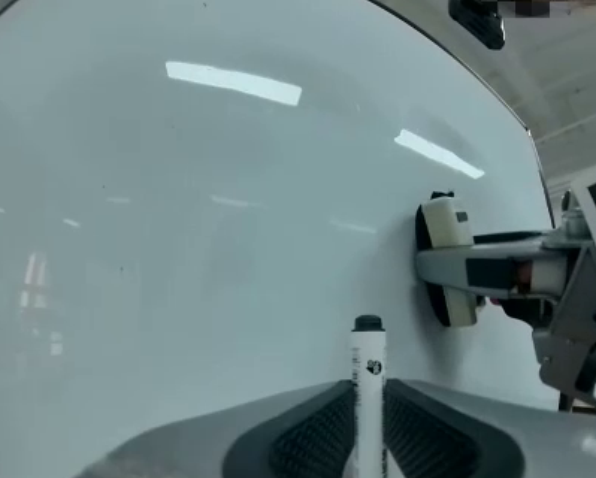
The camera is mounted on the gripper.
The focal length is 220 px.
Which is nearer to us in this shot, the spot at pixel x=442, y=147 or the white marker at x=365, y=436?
The white marker at x=365, y=436, by the look of it.
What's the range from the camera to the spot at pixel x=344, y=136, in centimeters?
Estimated at 20.8 centimeters.
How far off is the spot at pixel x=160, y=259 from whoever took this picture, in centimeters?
About 14.1 centimeters from the camera.
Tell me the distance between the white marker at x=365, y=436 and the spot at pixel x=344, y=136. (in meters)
Estimated: 0.234 meters.
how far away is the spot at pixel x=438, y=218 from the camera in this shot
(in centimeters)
Depth: 14.9 centimeters.
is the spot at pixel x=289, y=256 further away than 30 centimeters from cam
No.
